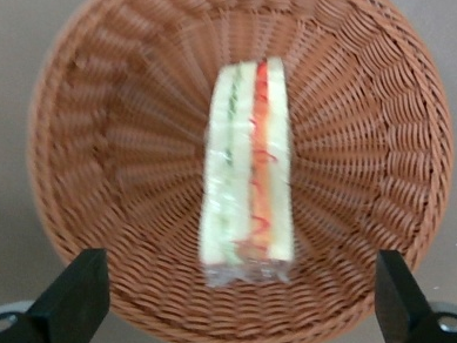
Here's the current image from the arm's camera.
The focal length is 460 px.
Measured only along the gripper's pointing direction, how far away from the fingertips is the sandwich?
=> The gripper's remaining advance to be level with the sandwich is 98 mm.
